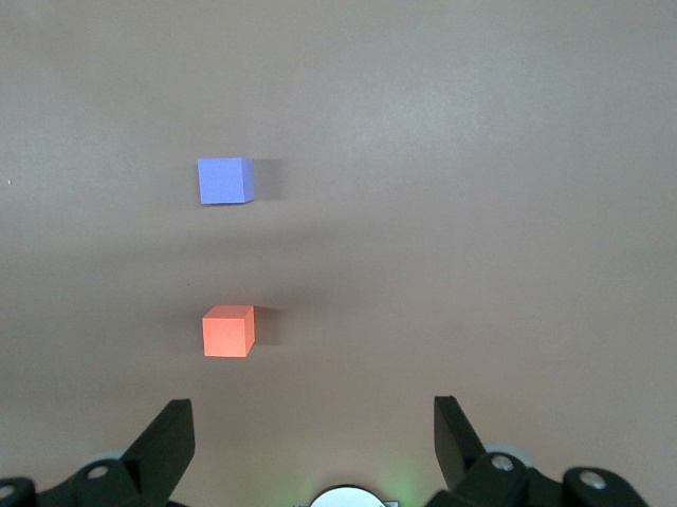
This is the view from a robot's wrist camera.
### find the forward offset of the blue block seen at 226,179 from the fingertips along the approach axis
39.9 centimetres

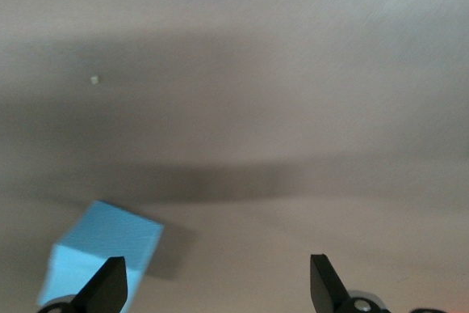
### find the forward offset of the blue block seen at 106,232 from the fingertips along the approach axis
7.2 centimetres

